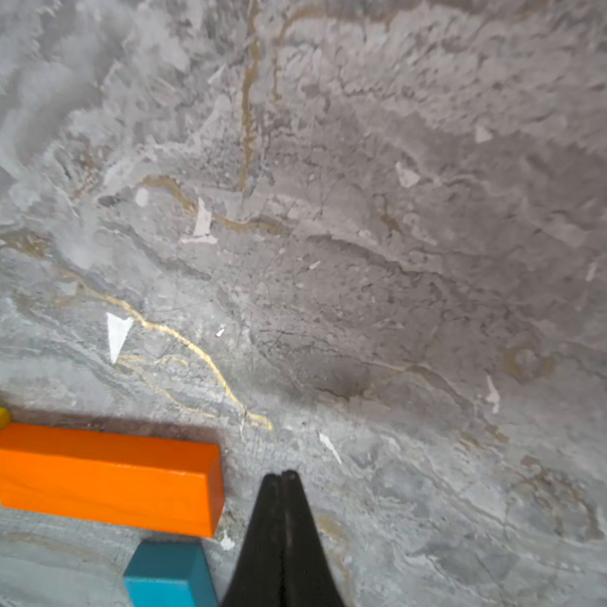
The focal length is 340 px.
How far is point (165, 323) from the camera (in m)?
0.116
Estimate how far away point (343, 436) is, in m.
0.118
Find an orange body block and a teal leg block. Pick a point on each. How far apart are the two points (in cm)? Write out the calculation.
Orange body block: at (138, 481), depth: about 12.1 cm
Teal leg block: at (166, 576), depth: about 13.6 cm
Gap across the image: about 4.4 cm
Depth gap = 13.6 - 12.1 = 1.5 cm
Total distance = sqrt(gap across the image^2 + depth gap^2) = sqrt(4.4^2 + 1.5^2) = 4.6 cm
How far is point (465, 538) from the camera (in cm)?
12.4
